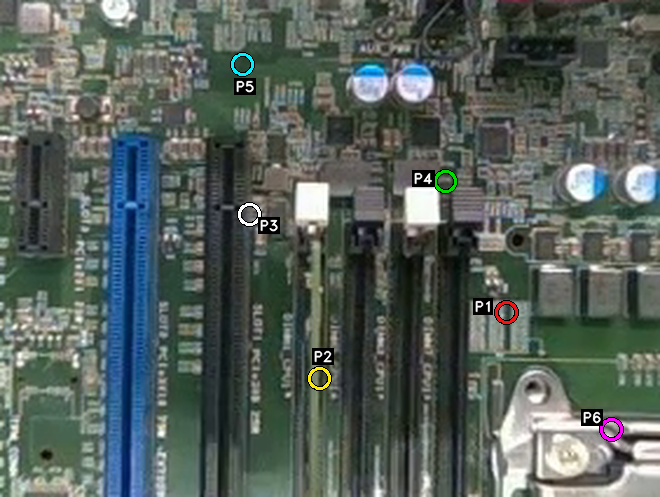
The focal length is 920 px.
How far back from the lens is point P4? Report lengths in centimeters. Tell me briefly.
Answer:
About 20.4 cm.
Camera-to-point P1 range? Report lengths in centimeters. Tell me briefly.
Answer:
Its depth is about 20.4 cm.
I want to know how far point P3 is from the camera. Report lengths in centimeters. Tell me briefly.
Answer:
I'd estimate 20.1 cm.
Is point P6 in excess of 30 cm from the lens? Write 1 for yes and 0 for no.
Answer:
0
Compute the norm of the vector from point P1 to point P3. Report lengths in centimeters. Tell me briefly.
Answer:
Around 6.0 cm.
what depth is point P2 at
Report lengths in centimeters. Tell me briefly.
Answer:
Roughly 20.2 cm from the viewpoint.
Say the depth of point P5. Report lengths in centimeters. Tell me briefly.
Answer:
Roughly 20.2 cm from the viewpoint.
